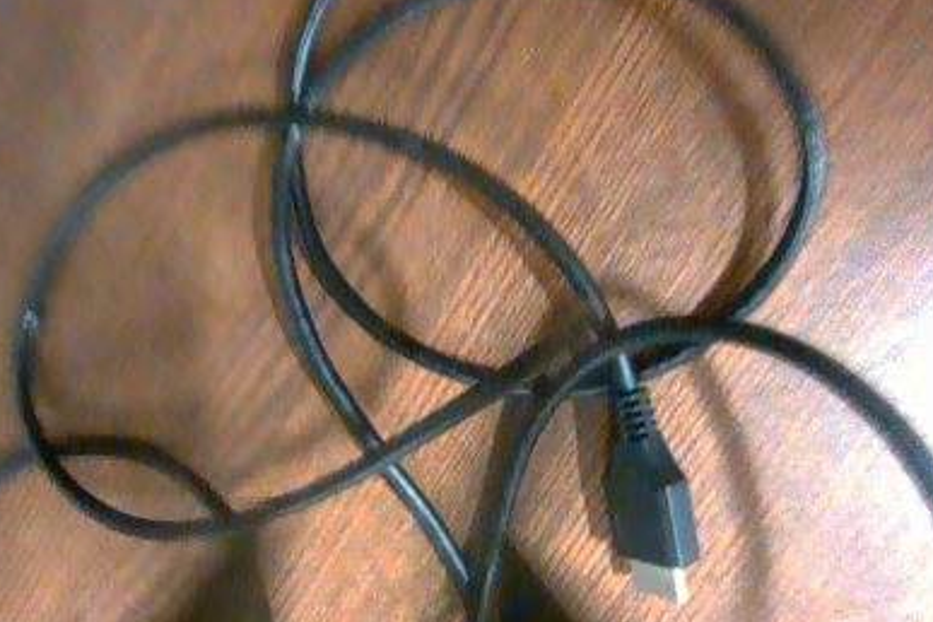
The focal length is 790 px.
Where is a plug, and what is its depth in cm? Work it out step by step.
Pixel: (656, 543)
Edges: (634, 389), (663, 597)
Span in the image = √((663 − 634)² + (597 − 389)²) = 210 px
Real span ≈ 5.5 cm
Depth = focal length × real span ÷ span in the image = 790 × 5.5 ÷ 210 = 20.7 cm
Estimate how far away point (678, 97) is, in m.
0.207
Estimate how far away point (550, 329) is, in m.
0.214
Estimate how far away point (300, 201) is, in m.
0.228
